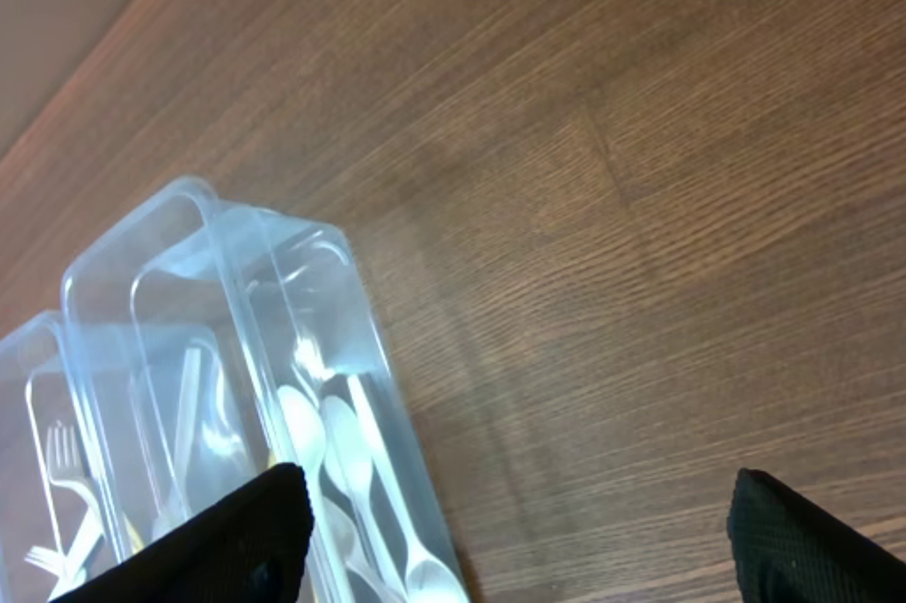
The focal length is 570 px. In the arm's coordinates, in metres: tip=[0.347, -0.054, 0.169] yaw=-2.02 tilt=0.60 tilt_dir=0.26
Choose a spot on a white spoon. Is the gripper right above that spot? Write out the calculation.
White spoon: at (428, 570)
Going straight down, the gripper lands at: (682, 365)
Error right in the image ≈ -0.131 m
Error up in the image ≈ -0.117 m
Image right, in the arm's axes = (cos(yaw), sin(yaw)) = (cos(-2.02), sin(-2.02)) = (-0.434, -0.901)
Image up, in the arm's axes = (-sin(yaw), cos(yaw)) = (0.901, -0.434)
Move = error right · image right + error up · image up = -0.131 · (-0.434, -0.901) + (-0.117) · (0.901, -0.434) = (-0.049, 0.169) m
Target = tip + move = (0.347, -0.054) + (-0.049, 0.169) = (0.298, 0.115) m
Distance to move = √((-0.049)² + 0.169²) = 0.176 m
Lined up (within 0.02 m)? 0.176 ≥ 0.02, so no
